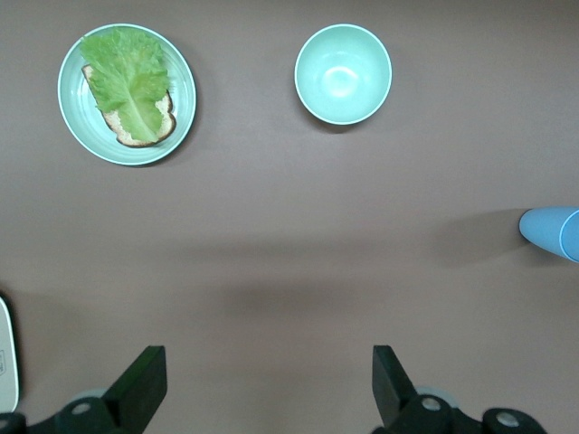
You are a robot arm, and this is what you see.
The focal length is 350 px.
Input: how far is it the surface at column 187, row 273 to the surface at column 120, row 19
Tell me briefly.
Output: approx 39.9 cm
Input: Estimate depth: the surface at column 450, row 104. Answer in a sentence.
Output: I'd say 54.1 cm.
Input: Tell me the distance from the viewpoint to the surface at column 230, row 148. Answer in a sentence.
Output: It's about 54.5 cm away.
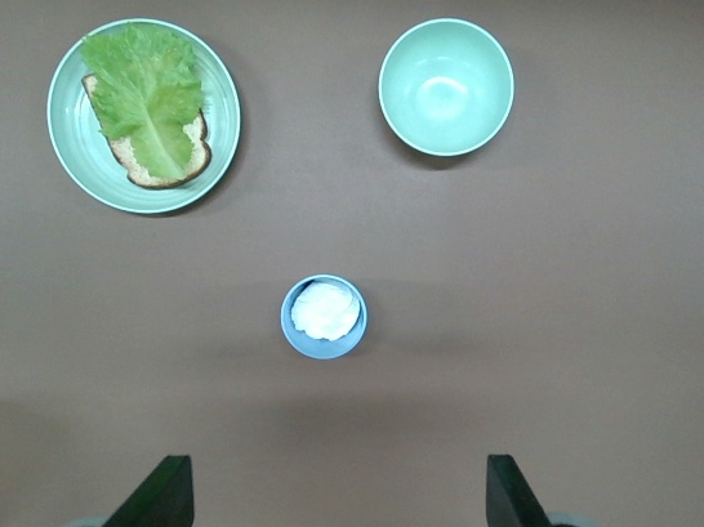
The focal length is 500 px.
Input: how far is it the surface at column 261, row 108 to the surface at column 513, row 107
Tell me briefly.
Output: approx 27.7 cm
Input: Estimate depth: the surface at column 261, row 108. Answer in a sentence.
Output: I'd say 55.3 cm.
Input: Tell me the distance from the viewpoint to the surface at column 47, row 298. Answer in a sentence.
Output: It's about 56.9 cm away.
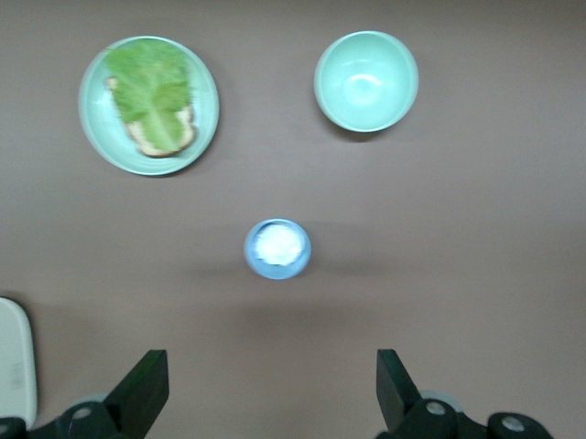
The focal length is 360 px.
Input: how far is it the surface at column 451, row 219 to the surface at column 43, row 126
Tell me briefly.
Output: approx 64.9 cm
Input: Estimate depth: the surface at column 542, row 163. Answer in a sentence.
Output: I'd say 53.6 cm.
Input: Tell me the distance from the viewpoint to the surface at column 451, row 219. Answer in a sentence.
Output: It's about 54.7 cm away.
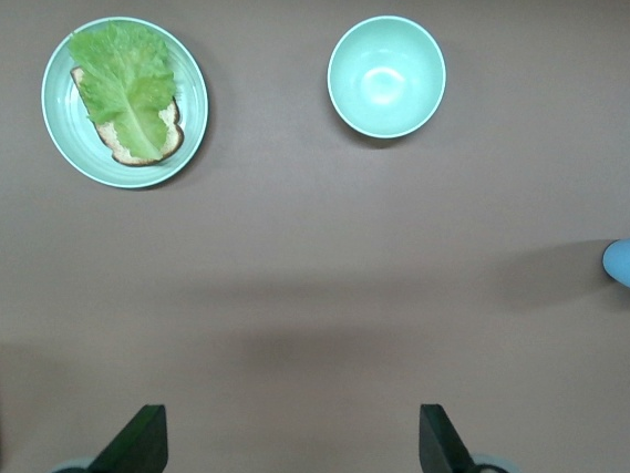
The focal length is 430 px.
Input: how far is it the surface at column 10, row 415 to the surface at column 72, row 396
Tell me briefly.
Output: approx 9.3 cm
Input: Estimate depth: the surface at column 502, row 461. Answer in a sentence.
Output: I'd say 59.2 cm.
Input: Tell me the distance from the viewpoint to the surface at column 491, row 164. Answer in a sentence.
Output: It's about 55.2 cm away.
